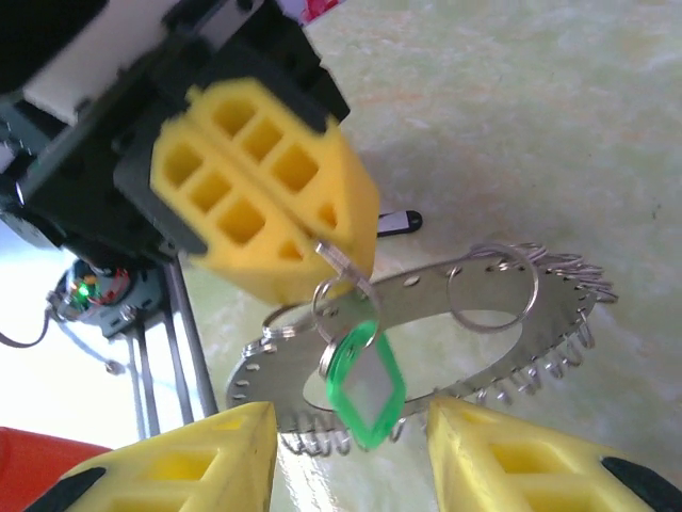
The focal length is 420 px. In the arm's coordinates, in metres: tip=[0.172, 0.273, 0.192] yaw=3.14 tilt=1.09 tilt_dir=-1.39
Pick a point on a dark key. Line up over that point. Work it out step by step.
Dark key: pixel (392, 221)
Spot straight below the gripper: (369, 432)
Error right in the image ≈ -0.020 m, ignoring height (the point only appears right of the landing spot because of the viewpoint)
Error up in the image ≈ 0.199 m
Image right, in the arm's axes = (cos(yaw), sin(yaw)) = (cos(3.14), sin(3.14)) = (-1.000, 0.002)
Image up, in the arm's axes = (-sin(yaw), cos(yaw)) = (-0.002, -1.000)
Move = error right * image right + error up * image up = -0.020 * (-1.000, 0.002) + 0.199 * (-0.002, -1.000) = (0.020, -0.199) m
Target = tip + move = (0.172, 0.273) + (0.020, -0.199) = (0.192, 0.074) m
Distance to move = sqrt(0.020^2 + (-0.199)^2) = 0.200 m
Lined up to begin with (within 0.02 m)? 0.200 >= 0.02, so no
